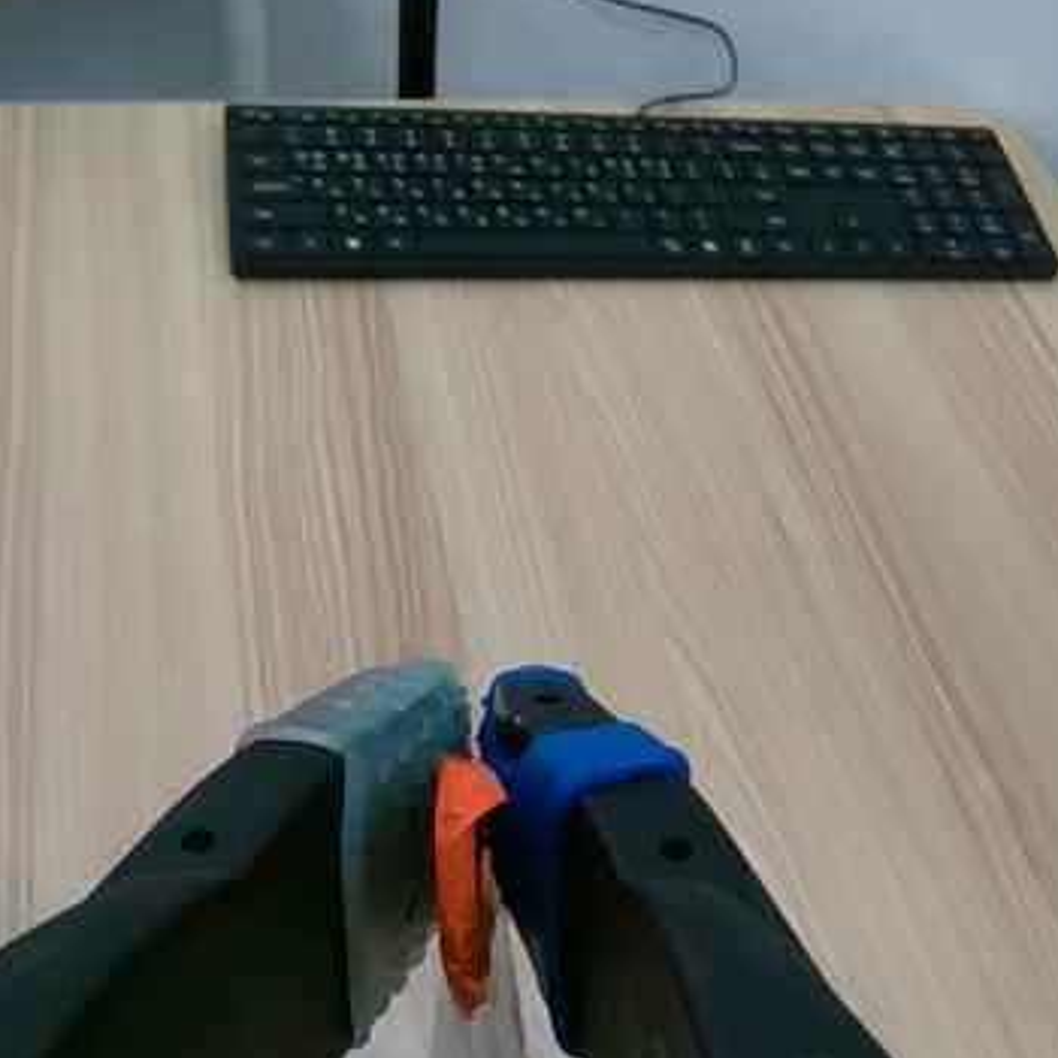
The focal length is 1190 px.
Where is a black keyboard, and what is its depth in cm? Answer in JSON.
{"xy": [337, 188], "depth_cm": 55.2}
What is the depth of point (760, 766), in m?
0.42
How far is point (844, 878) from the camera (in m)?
0.40
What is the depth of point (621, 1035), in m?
0.09
